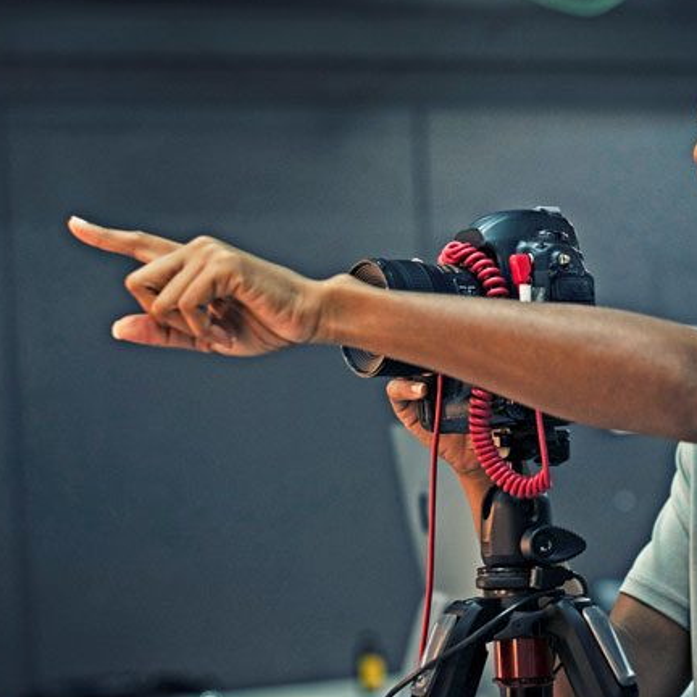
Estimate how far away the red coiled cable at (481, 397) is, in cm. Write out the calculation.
Edge pixels: (474, 246), (518, 498)
Real span ≈ 18.3 cm
Span in pixels = sqrt((518 - 474)^2 + (498 - 246)^2) = 256 px
Focal length ≈ 1840 px
Depth = focal length * real span / span in pixels = 1840 * 18.3 / 256 = 131.5 cm
